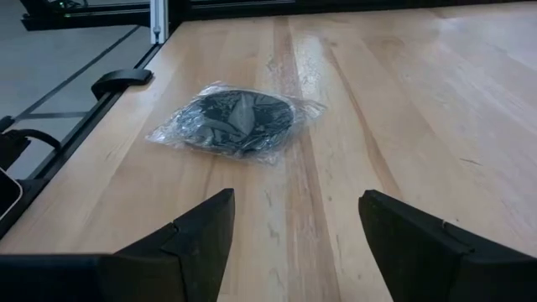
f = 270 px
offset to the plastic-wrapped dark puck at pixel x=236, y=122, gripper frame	left by 36mm / up by 5mm / forward by 106mm
